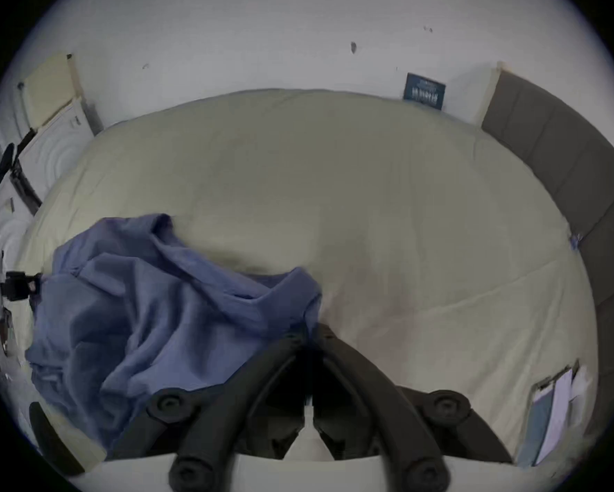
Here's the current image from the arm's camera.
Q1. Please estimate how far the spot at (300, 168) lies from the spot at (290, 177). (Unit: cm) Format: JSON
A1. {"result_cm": 2.5}

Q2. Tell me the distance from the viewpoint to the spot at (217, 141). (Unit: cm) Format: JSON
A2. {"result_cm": 32.0}

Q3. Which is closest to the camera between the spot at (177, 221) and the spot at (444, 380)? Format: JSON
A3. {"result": "spot at (444, 380)"}

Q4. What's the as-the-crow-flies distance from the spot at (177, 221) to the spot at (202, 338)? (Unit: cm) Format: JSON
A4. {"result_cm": 14.9}

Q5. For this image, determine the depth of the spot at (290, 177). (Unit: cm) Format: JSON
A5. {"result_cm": 24.9}

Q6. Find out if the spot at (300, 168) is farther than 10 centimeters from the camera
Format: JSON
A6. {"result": true}

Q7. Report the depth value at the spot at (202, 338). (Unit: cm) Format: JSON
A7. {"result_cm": 14.0}

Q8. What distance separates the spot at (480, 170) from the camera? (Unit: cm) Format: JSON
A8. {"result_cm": 27.7}

